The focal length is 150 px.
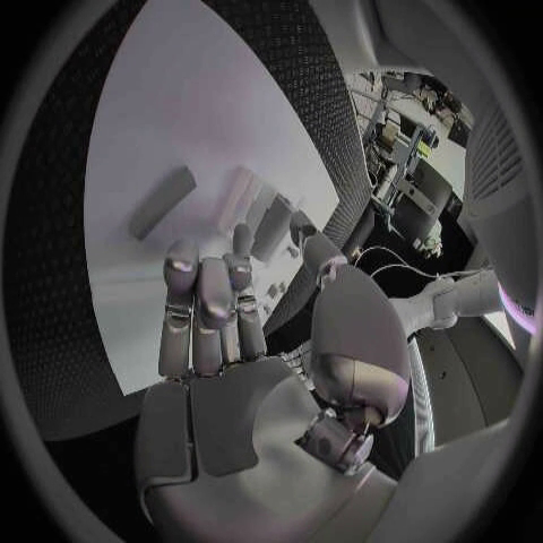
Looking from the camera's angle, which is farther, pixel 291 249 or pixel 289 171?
pixel 291 249

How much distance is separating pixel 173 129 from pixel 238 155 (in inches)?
2.14

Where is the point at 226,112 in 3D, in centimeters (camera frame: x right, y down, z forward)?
(-2.9, -8.9, 8.3)

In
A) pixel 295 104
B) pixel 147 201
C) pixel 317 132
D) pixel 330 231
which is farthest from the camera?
pixel 330 231

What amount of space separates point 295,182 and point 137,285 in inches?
7.66

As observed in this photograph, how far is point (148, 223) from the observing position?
7.8 centimetres

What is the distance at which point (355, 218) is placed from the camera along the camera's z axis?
541mm

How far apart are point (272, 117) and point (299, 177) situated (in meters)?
0.079

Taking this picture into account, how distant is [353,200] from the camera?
1.299ft

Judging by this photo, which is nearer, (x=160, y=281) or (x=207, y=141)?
(x=207, y=141)

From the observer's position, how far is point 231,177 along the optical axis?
118mm

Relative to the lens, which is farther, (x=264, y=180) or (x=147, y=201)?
(x=264, y=180)

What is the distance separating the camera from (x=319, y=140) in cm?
16.5

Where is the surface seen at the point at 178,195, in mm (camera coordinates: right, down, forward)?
(-56, -38, 82)

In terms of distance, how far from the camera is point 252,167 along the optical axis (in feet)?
0.414

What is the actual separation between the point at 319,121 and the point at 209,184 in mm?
145

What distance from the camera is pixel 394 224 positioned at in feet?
3.165

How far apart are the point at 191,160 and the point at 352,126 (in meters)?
0.257

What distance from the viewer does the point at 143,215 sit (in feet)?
0.247

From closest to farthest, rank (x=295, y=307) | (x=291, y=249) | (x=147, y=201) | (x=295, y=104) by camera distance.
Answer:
(x=147, y=201) → (x=295, y=104) → (x=291, y=249) → (x=295, y=307)

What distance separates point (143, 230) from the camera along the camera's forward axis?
3.02 inches

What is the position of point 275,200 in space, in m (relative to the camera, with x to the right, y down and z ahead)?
(0.008, -0.055, 0.142)
